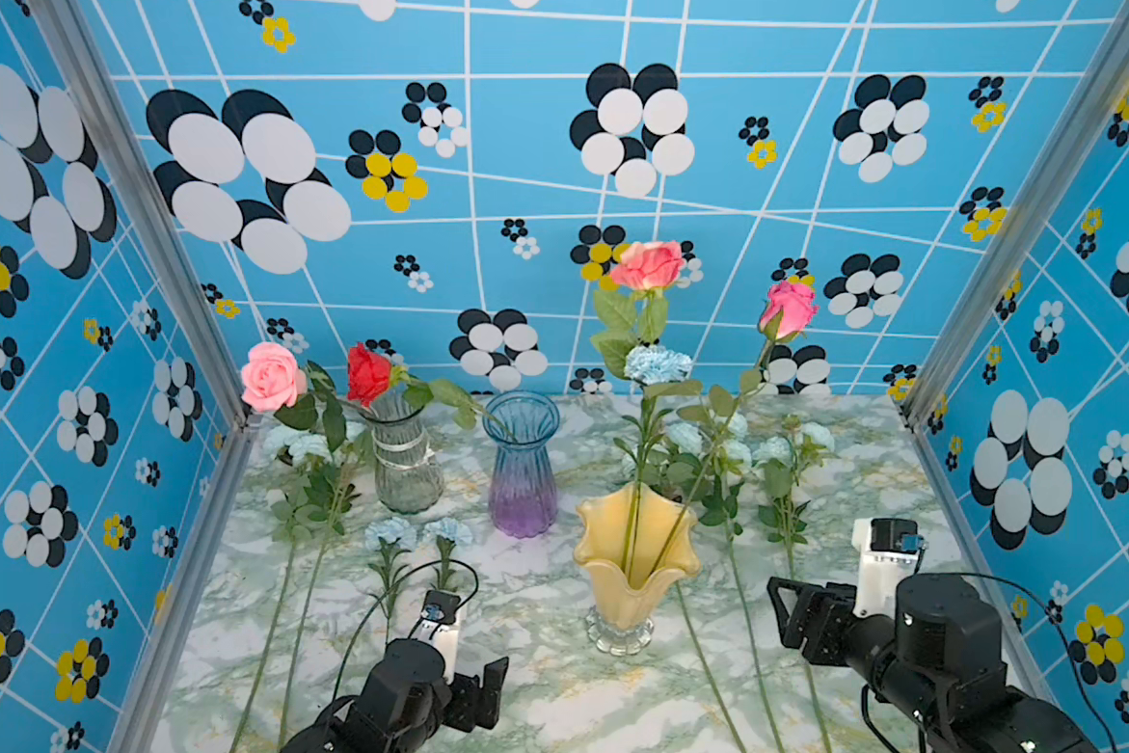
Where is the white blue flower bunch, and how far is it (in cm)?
(740, 584), 100.3 cm
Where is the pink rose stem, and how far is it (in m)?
(272, 380), 0.680 m
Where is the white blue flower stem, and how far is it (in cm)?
(734, 731), 87.6 cm
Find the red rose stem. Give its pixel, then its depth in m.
(370, 372), 0.847 m
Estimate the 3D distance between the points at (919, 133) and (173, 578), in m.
1.202
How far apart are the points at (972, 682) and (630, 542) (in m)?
0.411
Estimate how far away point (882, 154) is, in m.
0.929
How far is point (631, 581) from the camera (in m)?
0.755
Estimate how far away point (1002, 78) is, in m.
0.856
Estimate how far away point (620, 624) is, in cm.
90.3
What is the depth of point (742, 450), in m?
1.097
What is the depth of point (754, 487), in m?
1.120
